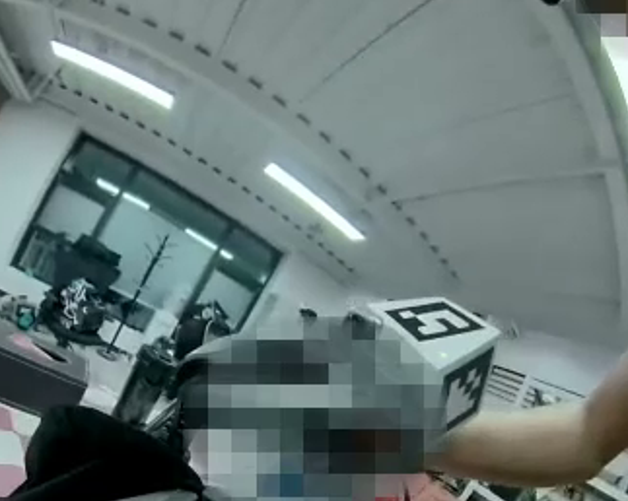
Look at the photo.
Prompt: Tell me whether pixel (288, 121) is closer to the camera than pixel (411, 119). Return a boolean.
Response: false

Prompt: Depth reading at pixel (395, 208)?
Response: Depth: 3.25 metres.

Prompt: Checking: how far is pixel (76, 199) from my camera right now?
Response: Pixel (76, 199) sits about 3.18 metres away.

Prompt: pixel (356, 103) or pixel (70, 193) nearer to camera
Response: Should be pixel (356, 103).

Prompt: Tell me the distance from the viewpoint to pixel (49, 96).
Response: It's 2.86 metres away.

